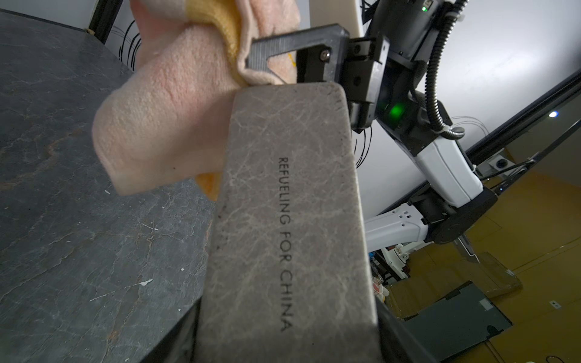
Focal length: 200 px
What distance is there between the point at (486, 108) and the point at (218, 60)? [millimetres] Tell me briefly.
They're about 769 millimeters apart.
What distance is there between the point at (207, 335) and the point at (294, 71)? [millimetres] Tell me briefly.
They're about 154 millimeters apart.
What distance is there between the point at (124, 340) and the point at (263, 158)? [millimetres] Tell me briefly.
They're about 281 millimeters apart.
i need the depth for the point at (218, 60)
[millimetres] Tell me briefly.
That's 114 millimeters.
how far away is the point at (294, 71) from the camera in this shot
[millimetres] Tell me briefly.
That's 150 millimeters.
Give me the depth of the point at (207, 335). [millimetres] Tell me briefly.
The camera is 73 millimeters from the point at (207, 335).
